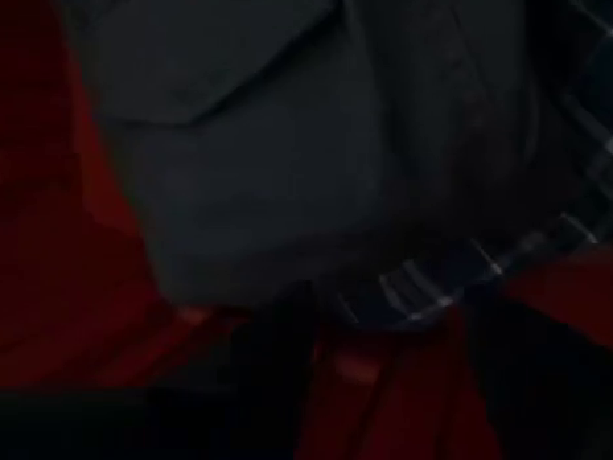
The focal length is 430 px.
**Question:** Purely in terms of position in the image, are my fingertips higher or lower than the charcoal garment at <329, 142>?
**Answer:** Lower.

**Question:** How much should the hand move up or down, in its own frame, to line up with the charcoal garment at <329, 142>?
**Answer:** Up: 0.036 m.

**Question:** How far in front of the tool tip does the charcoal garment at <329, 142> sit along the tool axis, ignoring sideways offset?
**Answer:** ~0.028 m.

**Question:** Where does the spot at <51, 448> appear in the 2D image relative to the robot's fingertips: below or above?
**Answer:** Below.

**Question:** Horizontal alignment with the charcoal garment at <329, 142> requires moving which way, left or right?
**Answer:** Left.

